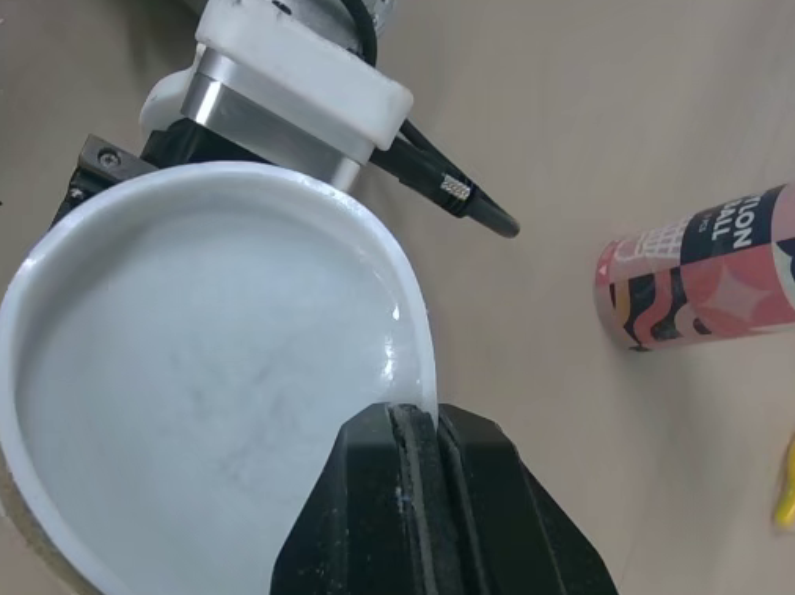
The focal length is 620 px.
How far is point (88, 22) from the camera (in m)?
0.222
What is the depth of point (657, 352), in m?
0.349
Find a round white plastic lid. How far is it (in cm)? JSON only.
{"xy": [194, 333], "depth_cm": 10.4}
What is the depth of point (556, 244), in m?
0.319
